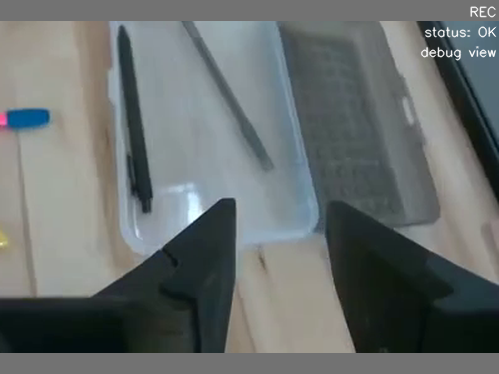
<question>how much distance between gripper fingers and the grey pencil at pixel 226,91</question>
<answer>Approximately 22.8 cm</answer>
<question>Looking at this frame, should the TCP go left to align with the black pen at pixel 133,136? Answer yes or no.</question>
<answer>Yes</answer>
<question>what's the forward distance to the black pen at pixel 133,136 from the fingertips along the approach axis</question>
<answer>Approximately 16.8 cm</answer>
